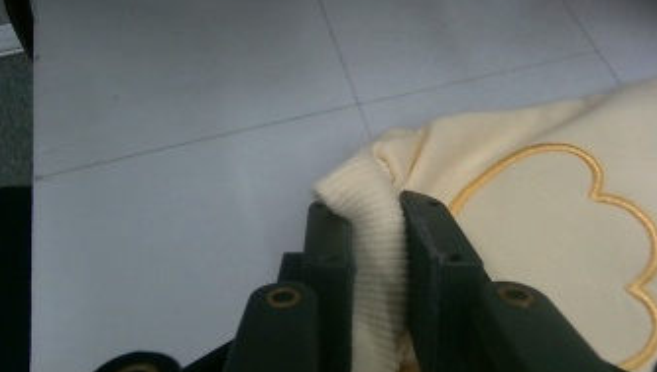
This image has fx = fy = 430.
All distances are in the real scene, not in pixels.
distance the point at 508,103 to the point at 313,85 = 68 mm
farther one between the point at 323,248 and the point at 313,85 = the point at 313,85
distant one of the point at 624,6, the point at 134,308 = the point at 624,6
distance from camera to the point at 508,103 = 149 mm
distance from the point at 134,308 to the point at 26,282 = 115 mm
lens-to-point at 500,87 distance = 152 mm
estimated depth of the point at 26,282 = 196 mm
